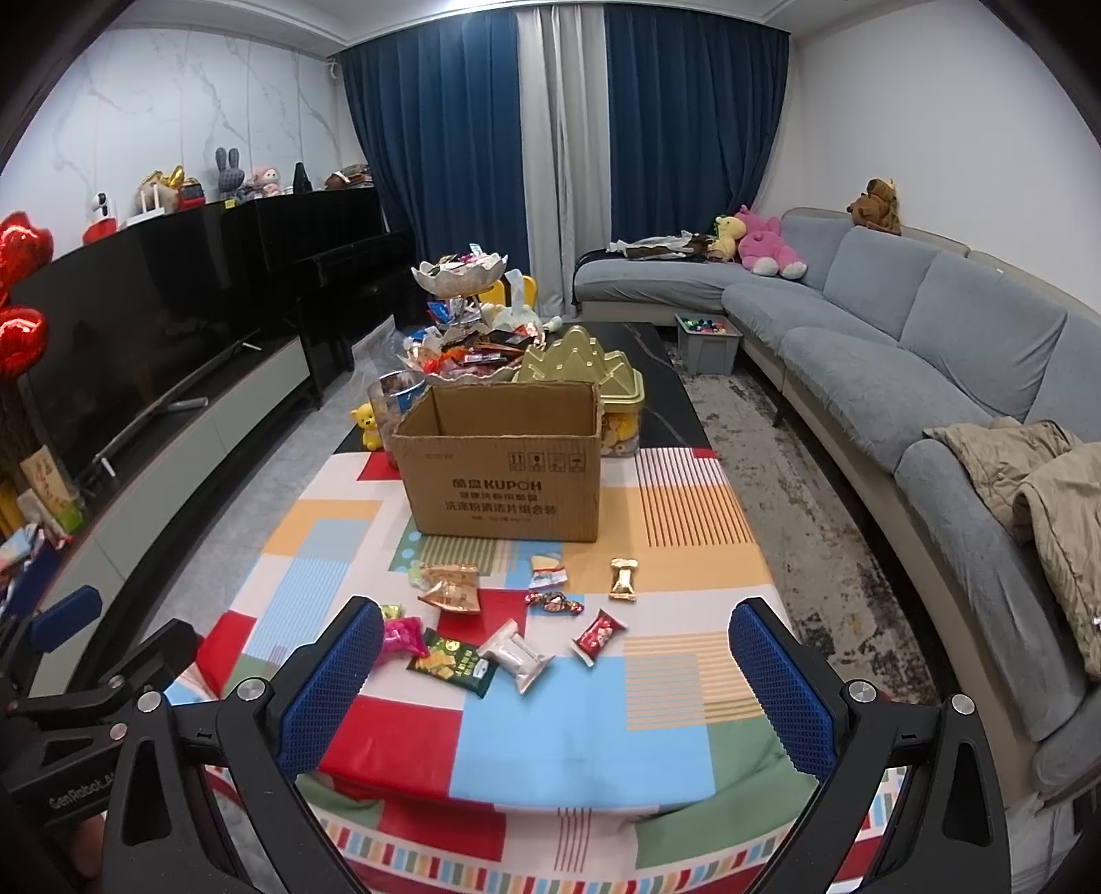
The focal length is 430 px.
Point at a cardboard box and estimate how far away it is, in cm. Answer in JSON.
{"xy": [506, 465], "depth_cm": 45.4}
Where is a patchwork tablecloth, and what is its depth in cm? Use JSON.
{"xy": [585, 750], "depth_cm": 31.1}
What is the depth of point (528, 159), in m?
2.139
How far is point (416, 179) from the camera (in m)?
2.211
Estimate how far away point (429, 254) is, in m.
2.483
